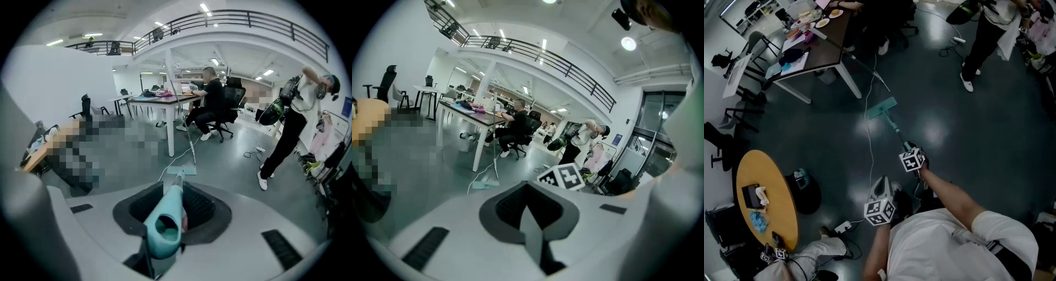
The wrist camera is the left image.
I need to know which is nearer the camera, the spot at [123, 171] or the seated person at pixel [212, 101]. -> The spot at [123, 171]
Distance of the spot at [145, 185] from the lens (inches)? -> Approximately 30.1 in
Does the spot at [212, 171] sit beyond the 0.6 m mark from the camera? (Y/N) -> Y
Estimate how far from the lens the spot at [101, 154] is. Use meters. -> Approximately 1.104 m
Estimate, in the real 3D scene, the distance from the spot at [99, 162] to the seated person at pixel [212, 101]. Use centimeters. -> Approximately 192.7 cm
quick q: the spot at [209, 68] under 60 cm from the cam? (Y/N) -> N
